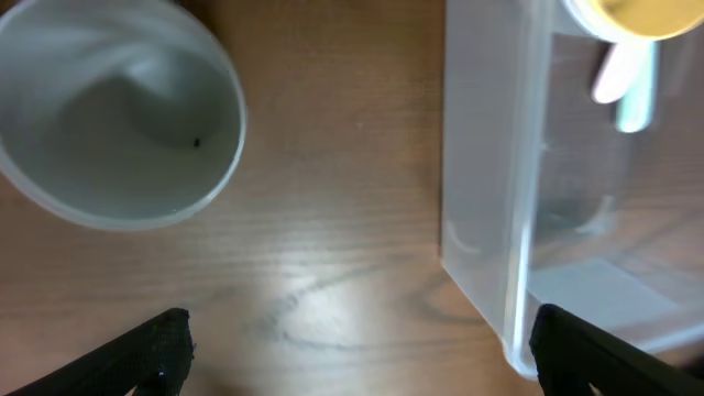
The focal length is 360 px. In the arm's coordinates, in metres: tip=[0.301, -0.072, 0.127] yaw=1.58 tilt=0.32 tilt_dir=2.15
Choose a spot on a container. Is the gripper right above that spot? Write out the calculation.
Container: at (573, 196)
Going straight down, the gripper lands at: (293, 192)
Offset right in the picture ≈ 0.220 m
Offset up in the picture ≈ -0.016 m
Picture right, in the arm's axes = (cos(yaw), sin(yaw)) = (cos(1.58), sin(1.58)) = (-0.009, 1.000)
Picture up, in the arm's axes = (-sin(yaw), cos(yaw)) = (-1.000, -0.009)
Move = offset right · picture right + offset up · picture up = 0.220 · (-0.009, 1.000) + (-0.016) · (-1.000, -0.009) = (0.014, 0.220) m
Target = tip + move = (0.301, -0.072) + (0.014, 0.220) = (0.315, 0.148) m
Distance to move = √(0.014² + 0.220²) = 0.220 m
Lined up (within 0.02 m)? 0.220 ≥ 0.02, so no
